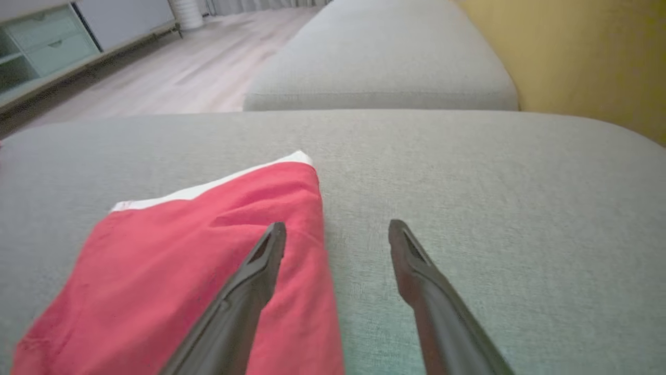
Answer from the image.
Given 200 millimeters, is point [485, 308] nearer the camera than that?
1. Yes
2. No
1.
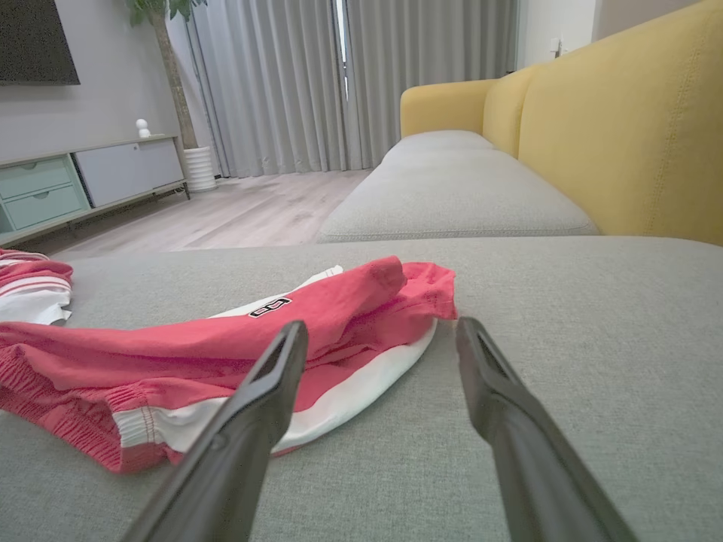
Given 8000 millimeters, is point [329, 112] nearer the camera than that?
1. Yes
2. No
1.
